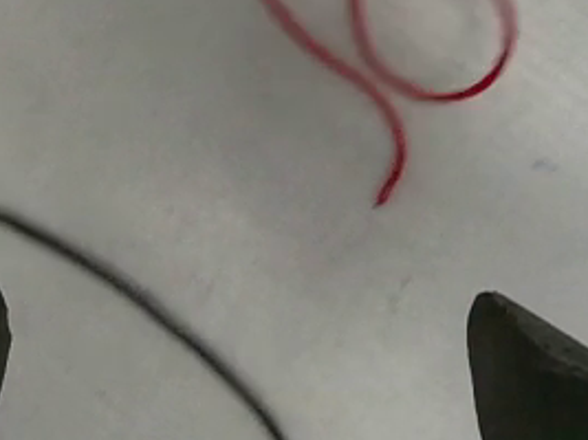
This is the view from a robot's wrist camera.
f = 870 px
What is the distance between the camera and pixel (x=42, y=269)? I need it in cm. Number only.
=> 27.9
What's the camera's distance to pixel (x=498, y=368)? I need it in cm. Number only.
=> 13.2
What distance separates pixel (x=465, y=80) from pixel (x=498, y=368)? I need it in cm. Number only.
=> 14.1
Quick one: depth of pixel (x=465, y=80)? I need it in cm. Number only.
=> 25.6
How far does the camera sit from pixel (x=300, y=190)? I need it in cm. Number only.
=> 26.7
In this picture, how far from the camera is pixel (x=58, y=434)? I need it in cm. Number only.
=> 29.4
Find out if pixel (x=534, y=115) is farther than 20 cm from the camera
Write 1 for yes and 0 for no.
=> 1
